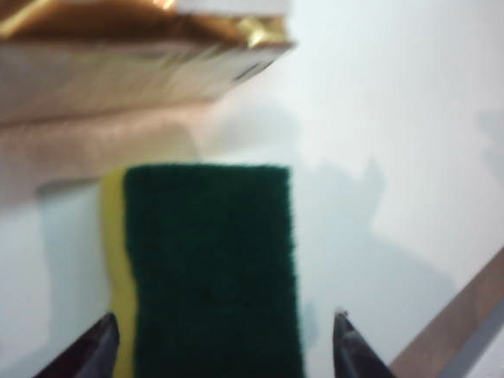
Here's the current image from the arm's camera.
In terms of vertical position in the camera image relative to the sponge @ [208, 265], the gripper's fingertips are further down.
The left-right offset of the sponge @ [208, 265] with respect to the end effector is 10 millimeters to the left.
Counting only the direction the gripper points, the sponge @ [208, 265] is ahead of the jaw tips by 40 millimeters.
